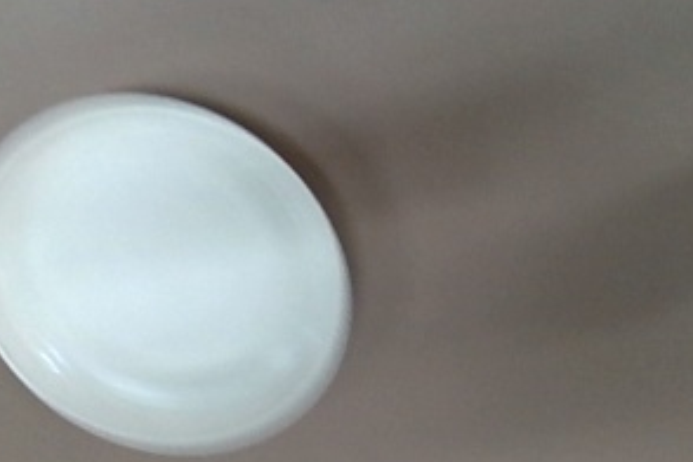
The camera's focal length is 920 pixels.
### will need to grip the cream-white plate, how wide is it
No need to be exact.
209 mm

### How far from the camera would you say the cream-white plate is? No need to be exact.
484 mm

